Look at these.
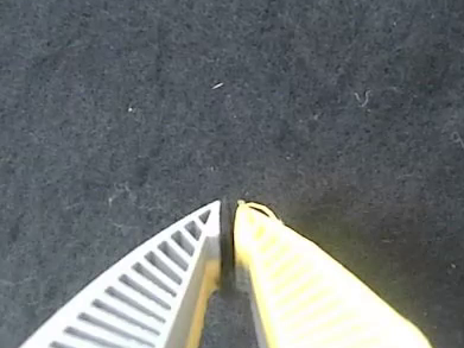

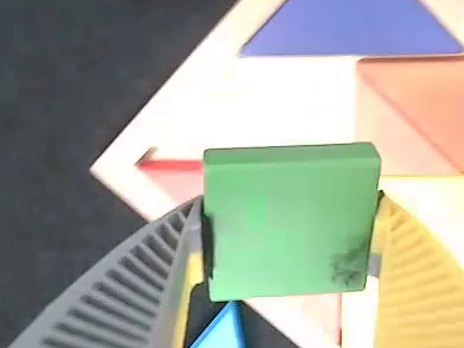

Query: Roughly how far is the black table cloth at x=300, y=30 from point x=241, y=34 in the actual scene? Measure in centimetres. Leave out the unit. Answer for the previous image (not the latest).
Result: 1.7
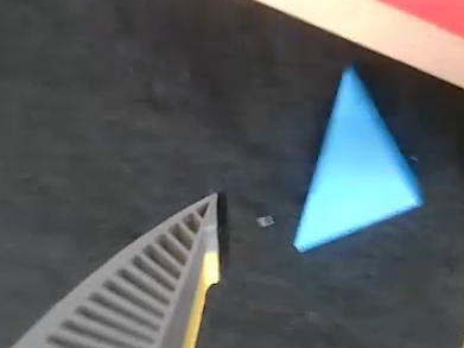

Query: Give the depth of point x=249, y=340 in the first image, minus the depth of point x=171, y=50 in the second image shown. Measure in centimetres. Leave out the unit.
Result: -2.8
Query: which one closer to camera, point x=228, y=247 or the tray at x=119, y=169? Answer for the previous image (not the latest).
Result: point x=228, y=247
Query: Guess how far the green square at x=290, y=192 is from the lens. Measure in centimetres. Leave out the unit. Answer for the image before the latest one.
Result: 11.5
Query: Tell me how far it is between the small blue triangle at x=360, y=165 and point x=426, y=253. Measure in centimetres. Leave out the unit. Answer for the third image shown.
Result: 3.1
